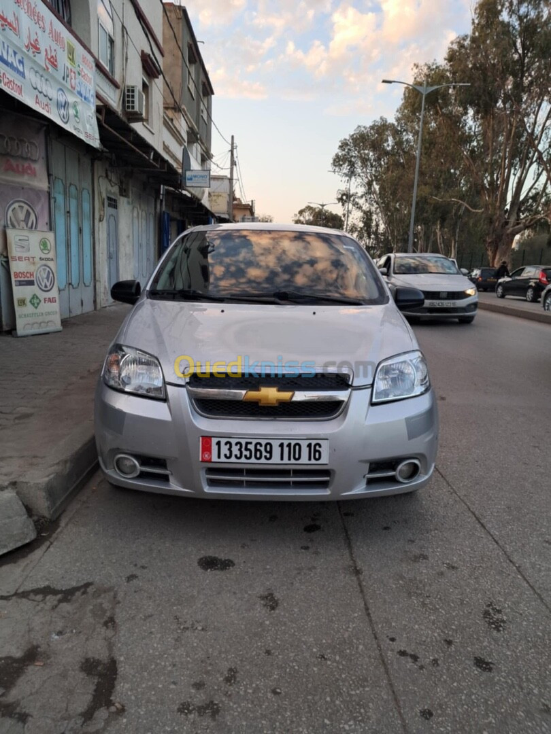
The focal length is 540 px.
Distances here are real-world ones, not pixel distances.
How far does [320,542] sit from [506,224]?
3295 centimetres

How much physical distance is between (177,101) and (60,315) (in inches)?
598

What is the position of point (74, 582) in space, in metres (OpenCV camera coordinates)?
(-0.90, 0.96, 2.40)

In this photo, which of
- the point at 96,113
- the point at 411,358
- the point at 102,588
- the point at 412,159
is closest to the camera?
the point at 102,588

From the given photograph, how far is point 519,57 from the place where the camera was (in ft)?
88.2

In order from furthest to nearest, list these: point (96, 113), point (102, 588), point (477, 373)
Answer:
point (96, 113)
point (477, 373)
point (102, 588)

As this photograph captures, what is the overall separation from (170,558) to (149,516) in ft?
1.51

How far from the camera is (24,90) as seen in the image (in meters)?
6.05

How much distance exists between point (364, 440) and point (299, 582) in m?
0.71

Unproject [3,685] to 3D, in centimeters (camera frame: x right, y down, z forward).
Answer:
(-91, 107, 181)

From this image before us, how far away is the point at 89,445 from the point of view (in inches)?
142

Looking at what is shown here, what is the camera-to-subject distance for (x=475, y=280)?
31.5m

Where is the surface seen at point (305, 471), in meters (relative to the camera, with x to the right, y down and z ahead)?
(0.14, 0.50, 2.57)

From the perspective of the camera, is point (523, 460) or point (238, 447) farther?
point (523, 460)

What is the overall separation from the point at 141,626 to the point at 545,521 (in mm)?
2283

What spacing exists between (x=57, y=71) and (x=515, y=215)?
29726 millimetres

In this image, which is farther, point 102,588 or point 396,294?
point 396,294

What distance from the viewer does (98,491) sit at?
333cm

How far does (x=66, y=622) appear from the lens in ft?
6.98

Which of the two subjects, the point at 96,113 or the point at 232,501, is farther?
the point at 96,113

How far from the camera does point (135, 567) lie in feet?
8.27

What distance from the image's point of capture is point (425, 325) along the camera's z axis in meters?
12.6

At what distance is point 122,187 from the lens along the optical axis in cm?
1325
